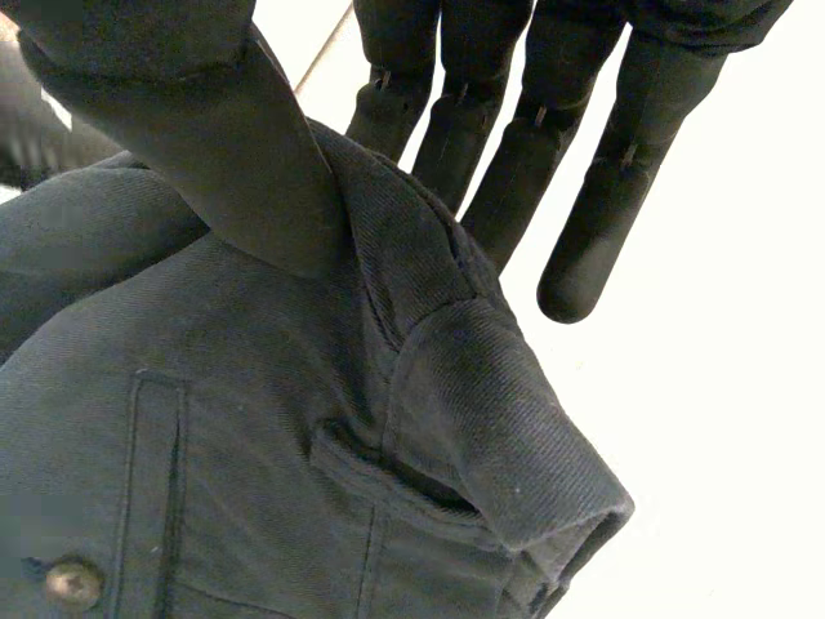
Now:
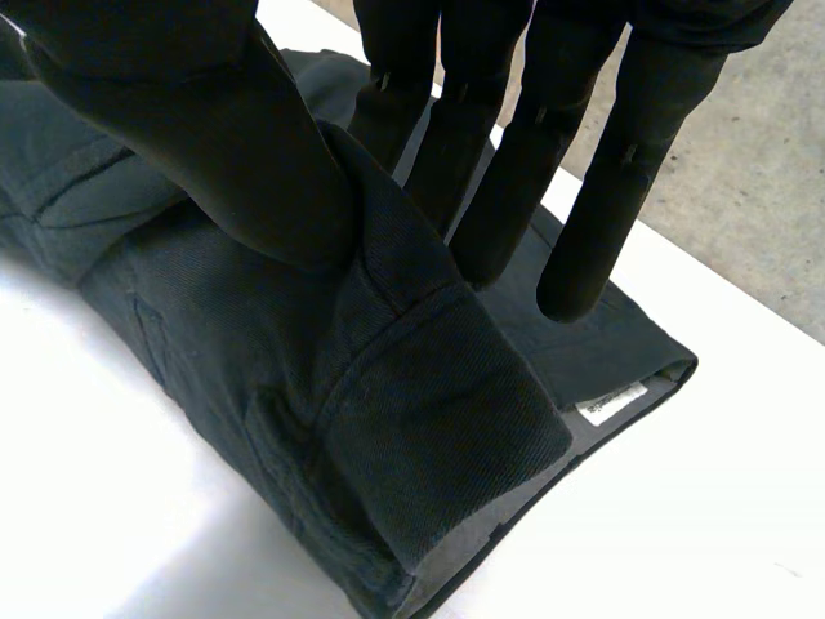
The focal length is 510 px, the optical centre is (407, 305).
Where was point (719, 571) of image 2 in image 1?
out of view
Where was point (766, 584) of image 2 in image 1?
out of view
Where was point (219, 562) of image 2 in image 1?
out of view
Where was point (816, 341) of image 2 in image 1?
out of view
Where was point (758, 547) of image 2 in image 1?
out of view
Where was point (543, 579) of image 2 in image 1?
out of view
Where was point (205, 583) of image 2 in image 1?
out of view
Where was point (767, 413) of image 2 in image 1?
out of view
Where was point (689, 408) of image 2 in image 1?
out of view
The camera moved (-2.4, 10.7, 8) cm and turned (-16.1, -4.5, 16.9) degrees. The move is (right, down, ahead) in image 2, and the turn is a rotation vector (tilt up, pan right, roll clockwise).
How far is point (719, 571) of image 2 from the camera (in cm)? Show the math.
In image 1: out of view, so can't triangulate
Estimated depth ≈ 26.3 cm
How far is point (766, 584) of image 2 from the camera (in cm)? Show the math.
In image 1: out of view, so can't triangulate
Estimated depth ≈ 26.8 cm
